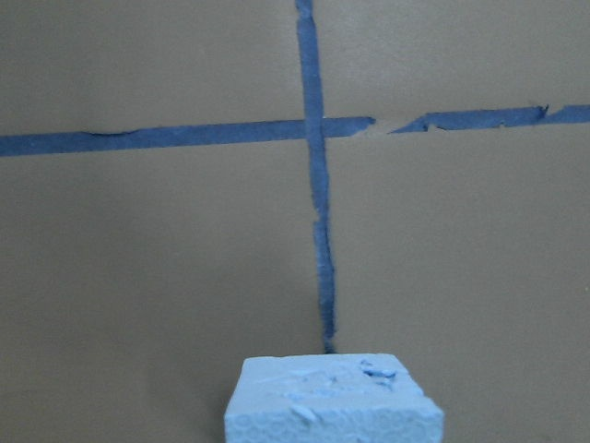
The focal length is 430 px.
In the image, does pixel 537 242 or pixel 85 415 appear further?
pixel 537 242

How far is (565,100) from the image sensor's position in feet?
0.78

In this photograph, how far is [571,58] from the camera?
239mm

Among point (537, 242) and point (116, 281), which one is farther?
point (537, 242)

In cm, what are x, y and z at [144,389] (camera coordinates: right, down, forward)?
(-7.1, 7.8, 20.2)

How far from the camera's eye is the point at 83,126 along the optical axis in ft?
0.68

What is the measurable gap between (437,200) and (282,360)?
0.11 meters

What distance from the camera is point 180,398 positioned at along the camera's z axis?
0.20 meters

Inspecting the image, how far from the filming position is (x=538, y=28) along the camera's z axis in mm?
238

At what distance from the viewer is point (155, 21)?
0.22 metres

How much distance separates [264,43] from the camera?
0.726 feet

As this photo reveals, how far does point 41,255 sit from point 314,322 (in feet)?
0.44

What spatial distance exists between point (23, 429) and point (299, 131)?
0.627 ft

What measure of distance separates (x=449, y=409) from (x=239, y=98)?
0.19 m

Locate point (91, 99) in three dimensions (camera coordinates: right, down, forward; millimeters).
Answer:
(-100, -61, 210)

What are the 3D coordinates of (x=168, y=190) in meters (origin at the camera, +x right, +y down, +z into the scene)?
(-0.062, -0.016, 0.210)

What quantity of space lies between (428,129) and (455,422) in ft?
0.49

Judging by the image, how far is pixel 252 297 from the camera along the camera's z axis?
0.690 feet

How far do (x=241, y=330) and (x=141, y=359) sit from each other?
49 mm

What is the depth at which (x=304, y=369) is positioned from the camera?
0.17 metres

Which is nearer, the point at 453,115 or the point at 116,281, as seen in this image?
the point at 116,281
